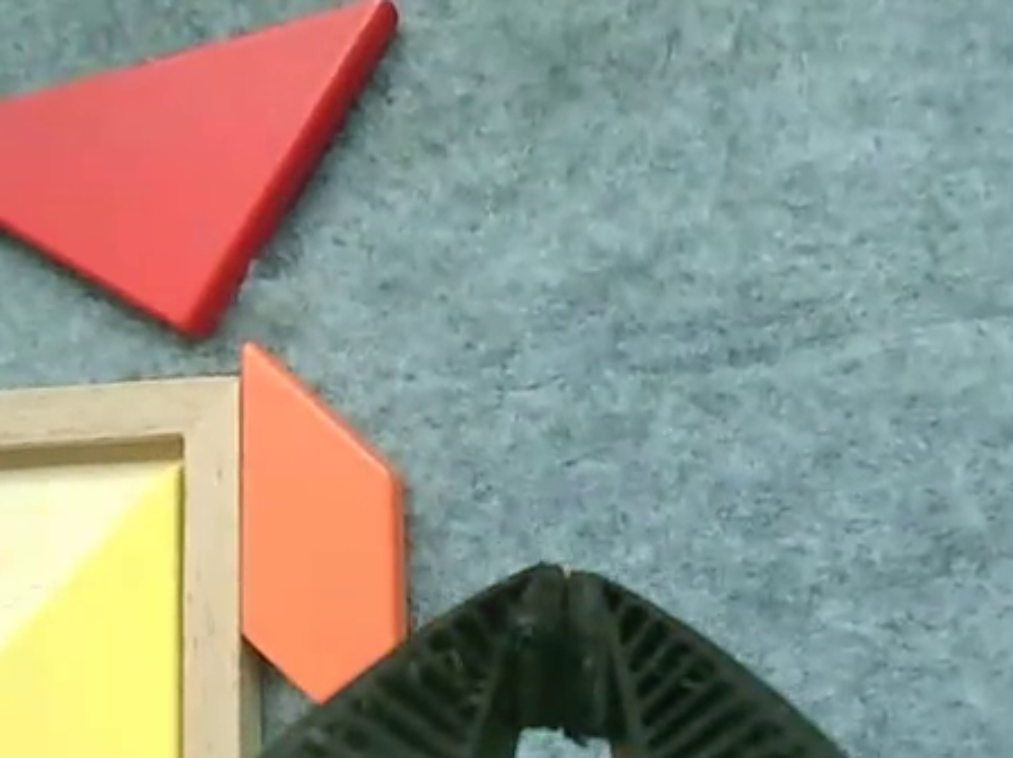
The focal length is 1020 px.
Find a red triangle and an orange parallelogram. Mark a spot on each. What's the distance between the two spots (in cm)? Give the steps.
Red triangle: pixel (156, 165), depth ≈ 18.0 cm
Orange parallelogram: pixel (319, 526), depth ≈ 17.4 cm
Difference in the image plane ≈ 7.0 cm
Depth difference = 18.0 − 17.4 = 0.6 cm
Total distance = √(difference in the image plane² + depth difference²) = √(7.0² + 0.6²) = 7.0 cm
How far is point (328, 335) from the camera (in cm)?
18.0
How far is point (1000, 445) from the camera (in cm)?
17.3
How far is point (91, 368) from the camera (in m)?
0.182
